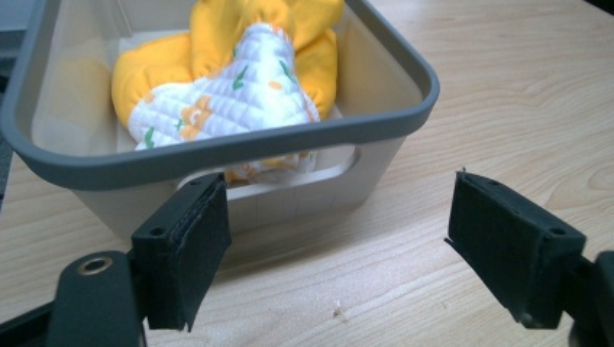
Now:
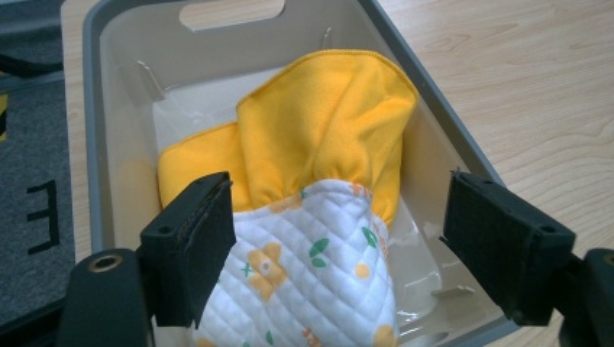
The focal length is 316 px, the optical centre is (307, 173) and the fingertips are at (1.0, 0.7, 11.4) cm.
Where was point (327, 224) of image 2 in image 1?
[249, 57]
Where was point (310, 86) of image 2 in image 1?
out of view
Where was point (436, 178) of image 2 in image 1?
[369, 84]
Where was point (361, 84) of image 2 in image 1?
out of view
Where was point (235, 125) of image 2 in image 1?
[187, 34]
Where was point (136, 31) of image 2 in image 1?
out of view
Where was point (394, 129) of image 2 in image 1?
[318, 10]
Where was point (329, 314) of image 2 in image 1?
[242, 120]
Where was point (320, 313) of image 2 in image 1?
[235, 123]
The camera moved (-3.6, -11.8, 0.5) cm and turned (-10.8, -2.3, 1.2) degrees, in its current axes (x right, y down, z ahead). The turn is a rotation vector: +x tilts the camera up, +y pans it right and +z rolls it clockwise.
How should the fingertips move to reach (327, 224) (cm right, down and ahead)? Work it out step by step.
Match in image 1: (249, 57)
Lens distortion: small
Without the rotation = (249, 57) rotated by (10.8, 2.3, -1.2) degrees = (254, -14)
Disparity in y = -14 - 224 = -238 px
Pixels from centre = -14 - 173 = -187 px
Depth = (focal length × move down - pixels from centre × move ahead) / disparity = (316 × (-11.8) - (-187) × 0.5) / (-238) = (-3728.8 - (-93.5)) / (-238) = -3635.3 / (-238) = 15.3 cm
Right of the camera = (x - centre x) × depth / focal length = (327 - 307) × 15.3 / 316 = 1.0 cm
Down from the camera = (y - centre y) × depth / focal length = (224 - 173) × 15.3 / 316 = 2.5 cm
From the fingertips = (right, down, depth) - fingertips = (1.0, 2.5, 15.3) - (1.0, 0.7, 11.4) = (0.0, 1.8, 3.9) cm
Would the fingertips close on that exact spot? no
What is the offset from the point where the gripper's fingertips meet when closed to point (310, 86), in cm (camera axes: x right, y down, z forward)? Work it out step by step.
Match in image 1: out of view, so can't triangulate
Estimated depth ≈ 17.1 cm
Right of the camera = (x - centre x) × depth / focal length = (310 - 307) × 17.1 / 316 = 0.2 cm
Down from the camera = (y - centre y) × depth / focal length = (86 - 173) × 17.1 / 316 = -4.7 cm
From the fingertips = (right, down, depth) - fingertips = (0.2, -4.7, 17.1) - (1.0, 0.7, 11.4) = (-0.8, -5.4, 5.7) cm
Would the fingertips close on that exact spot? no
